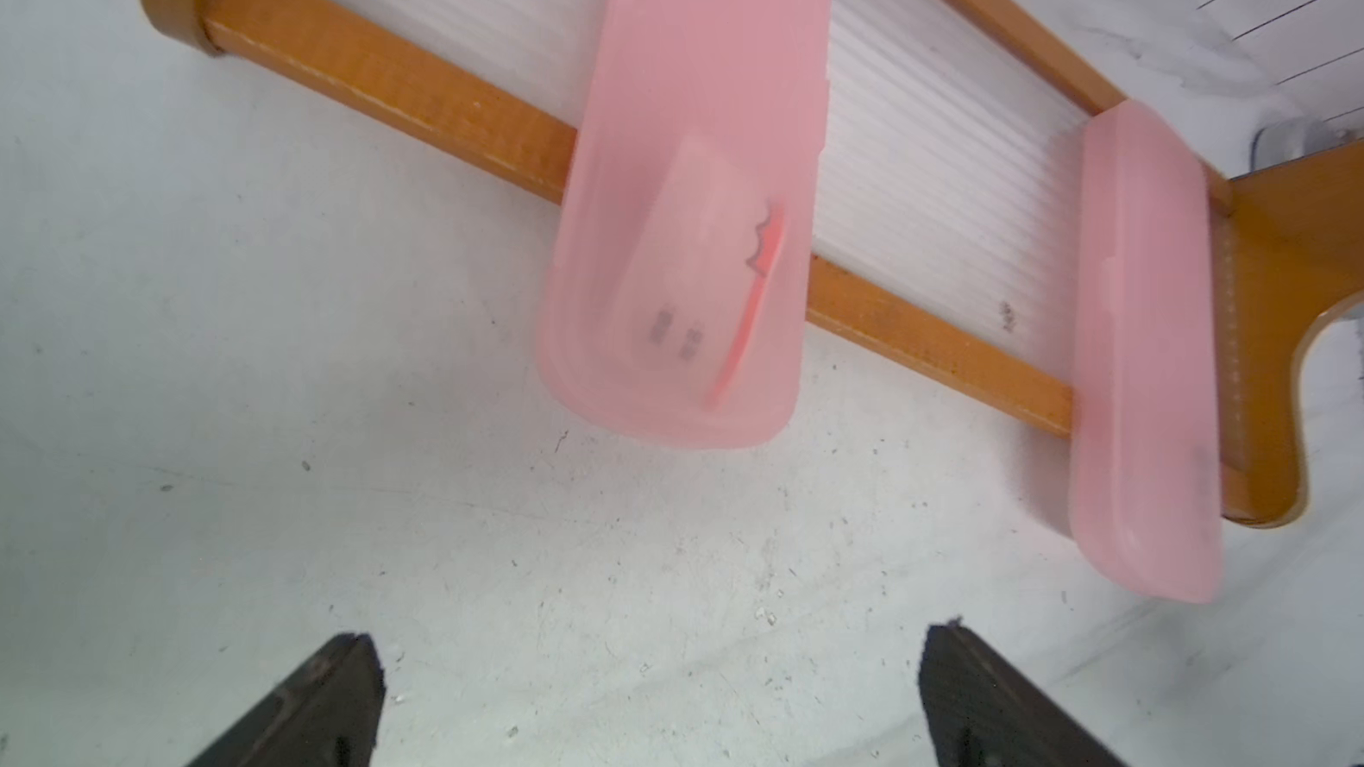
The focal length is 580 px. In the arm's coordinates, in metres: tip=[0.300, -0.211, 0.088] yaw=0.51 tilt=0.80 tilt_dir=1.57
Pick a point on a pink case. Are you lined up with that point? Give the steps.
Pink case: at (676, 280)
Where the gripper would land, going straight down: (510, 572)
Offset right in the picture ≈ 0.029 m
Offset up in the picture ≈ 0.071 m
Picture right, in the arm's axes = (cos(yaw), sin(yaw)) = (cos(0.51), sin(0.51)) = (0.873, 0.488)
Picture up, in the arm's axes = (-sin(yaw), cos(yaw)) = (-0.488, 0.873)
Move = offset right * picture right + offset up * picture up = 0.029 * (0.873, 0.488) + 0.071 * (-0.488, 0.873) = (-0.009, 0.076) m
Goal = tip + move = (0.300, -0.211) + (-0.009, 0.076) = (0.291, -0.135) m
Distance to move = sqrt((-0.009)^2 + 0.076^2) = 0.077 m
Lined up (within 0.02 m)? 0.077 >= 0.02, so no
